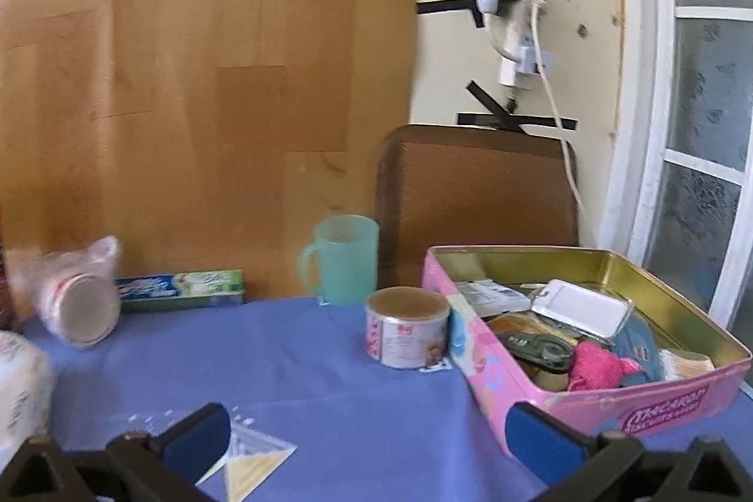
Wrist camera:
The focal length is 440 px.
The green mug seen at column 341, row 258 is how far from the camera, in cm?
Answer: 51.4 centimeters
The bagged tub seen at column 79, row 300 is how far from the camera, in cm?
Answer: 39.4 centimeters
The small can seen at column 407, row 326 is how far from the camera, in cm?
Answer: 39.1 centimeters
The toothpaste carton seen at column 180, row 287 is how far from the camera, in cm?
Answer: 50.3 centimeters
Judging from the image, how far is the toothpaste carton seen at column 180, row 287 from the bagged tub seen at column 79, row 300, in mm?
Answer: 135 millimeters
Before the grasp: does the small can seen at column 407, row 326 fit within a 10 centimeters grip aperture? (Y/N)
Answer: Y
